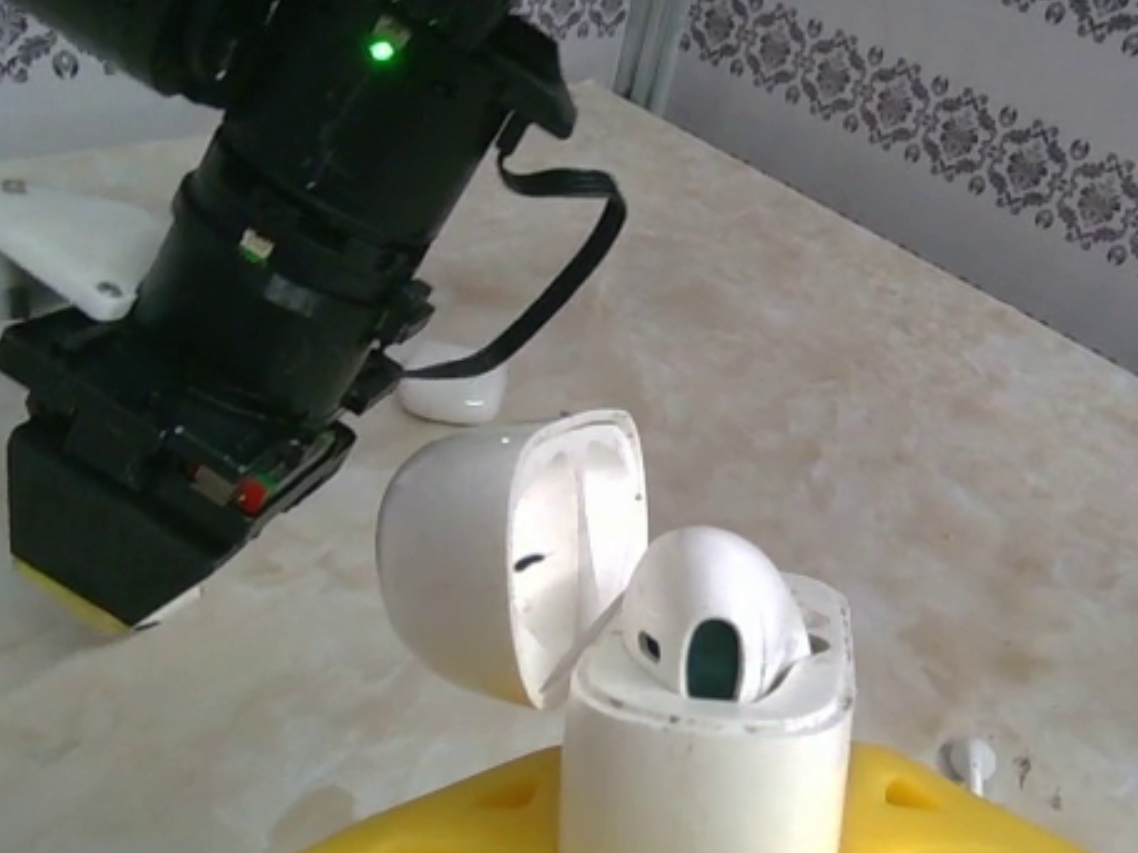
<question>The earbud @ x=714, y=621 width in centimeters? Return JSON.</question>
<answer>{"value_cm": 1.3}</answer>
<question>How distant is the earbud @ x=714, y=621 from the lid @ x=513, y=529 in centimeters? Return JSON.</question>
<answer>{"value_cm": 1.9}</answer>
